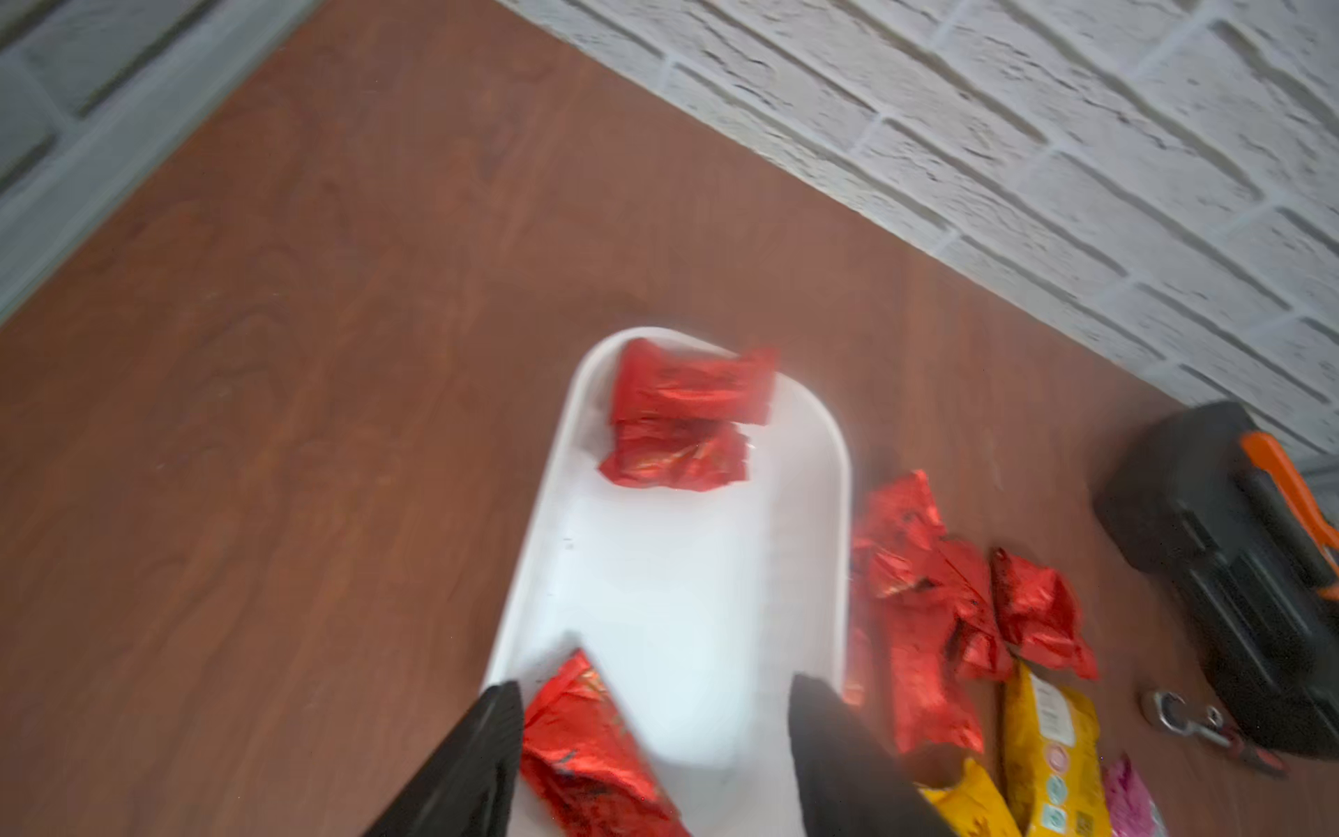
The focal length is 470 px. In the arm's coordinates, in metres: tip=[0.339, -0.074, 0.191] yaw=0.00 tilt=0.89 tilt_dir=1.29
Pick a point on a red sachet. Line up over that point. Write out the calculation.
Red sachet: pixel (583, 765)
Where the gripper would land: (554, 644)
Error right in the image ~ 0.015 m
Error up in the image ~ -0.049 m
Image right, in the arm's axes = (cos(yaw), sin(yaw)) = (cos(0.00), sin(0.00)) = (1.000, 0.000)
Image up, in the arm's axes = (-sin(yaw), cos(yaw)) = (0.000, 1.000)
Move = error right * image right + error up * image up = 0.015 * (1.000, 0.000) + (-0.049) * (0.000, 1.000) = (0.015, -0.049) m
Goal = tip + move = (0.339, -0.074) + (0.015, -0.049) = (0.354, -0.123) m
Length of the move = sqrt(0.015**2 + (-0.049)**2) = 0.051 m
Lined up before moving (within 0.02 m)? 0.051 >= 0.02, so no
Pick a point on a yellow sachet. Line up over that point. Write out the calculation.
Yellow sachet: pixel (1053, 774)
Where the gripper would land: (554, 644)
Error right in the image ~ 0.306 m
Error up in the image ~ -0.072 m
Image right, in the arm's axes = (cos(yaw), sin(yaw)) = (cos(0.00), sin(0.00)) = (1.000, 0.000)
Image up, in the arm's axes = (-sin(yaw), cos(yaw)) = (0.000, 1.000)
Move = error right * image right + error up * image up = 0.306 * (1.000, 0.000) + (-0.072) * (0.000, 1.000) = (0.306, -0.072) m
Goal = tip + move = (0.339, -0.074) + (0.306, -0.072) = (0.645, -0.146) m
Length of the move = sqrt(0.306**2 + (-0.072)**2) = 0.314 m
Lined up before moving (within 0.02 m)? 0.314 >= 0.02, so no
